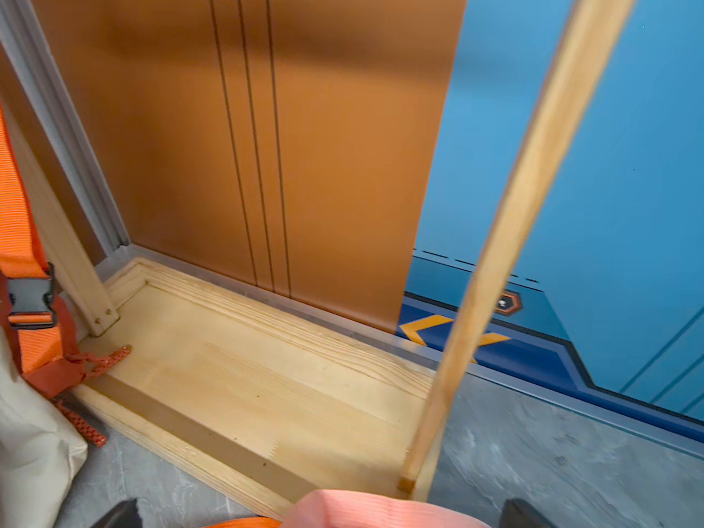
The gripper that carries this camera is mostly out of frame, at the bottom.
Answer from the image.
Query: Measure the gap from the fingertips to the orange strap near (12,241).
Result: It's 0.398 metres.
